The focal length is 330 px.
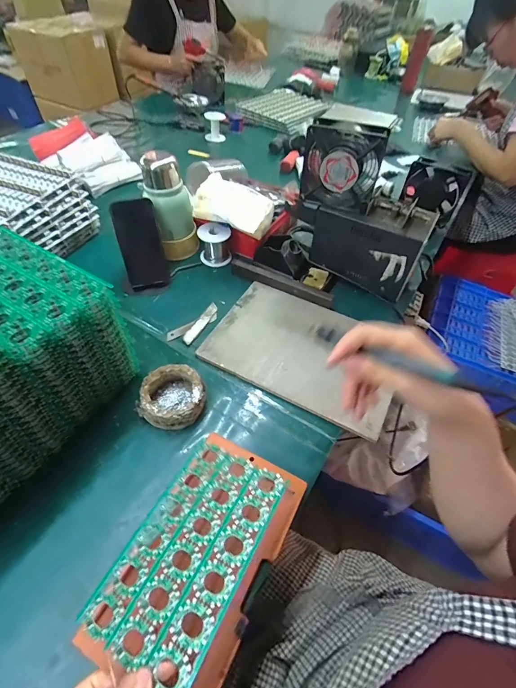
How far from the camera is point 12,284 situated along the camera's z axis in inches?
14.19

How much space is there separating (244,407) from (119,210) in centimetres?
39.4

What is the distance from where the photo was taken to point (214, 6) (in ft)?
4.53

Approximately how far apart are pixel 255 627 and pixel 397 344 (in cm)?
40.2

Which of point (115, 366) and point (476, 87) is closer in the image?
point (115, 366)

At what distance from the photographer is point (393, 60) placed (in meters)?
1.48

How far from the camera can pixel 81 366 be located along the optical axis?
406 millimetres

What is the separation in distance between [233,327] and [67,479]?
1.034 feet

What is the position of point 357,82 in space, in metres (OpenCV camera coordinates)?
(0.460, -1.204, 1.539)

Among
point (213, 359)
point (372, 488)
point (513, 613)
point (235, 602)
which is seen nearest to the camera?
point (513, 613)

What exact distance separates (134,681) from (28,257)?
1.398ft

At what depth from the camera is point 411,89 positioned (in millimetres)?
1326

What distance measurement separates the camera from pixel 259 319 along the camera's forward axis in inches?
22.72

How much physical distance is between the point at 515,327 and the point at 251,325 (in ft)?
2.98

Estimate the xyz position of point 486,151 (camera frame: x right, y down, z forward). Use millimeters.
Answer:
(693, -584, 1011)

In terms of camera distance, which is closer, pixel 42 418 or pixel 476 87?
pixel 42 418

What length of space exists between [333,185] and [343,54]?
4.740 ft

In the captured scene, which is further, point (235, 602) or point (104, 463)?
point (104, 463)

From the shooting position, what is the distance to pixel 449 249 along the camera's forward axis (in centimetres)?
122.0

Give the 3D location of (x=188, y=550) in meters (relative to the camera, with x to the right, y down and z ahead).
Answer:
(-0.069, 0.204, 0.331)

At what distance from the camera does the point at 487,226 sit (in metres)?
1.12

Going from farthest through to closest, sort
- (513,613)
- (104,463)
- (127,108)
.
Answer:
(127,108), (104,463), (513,613)

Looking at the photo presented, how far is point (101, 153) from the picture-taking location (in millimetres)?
823
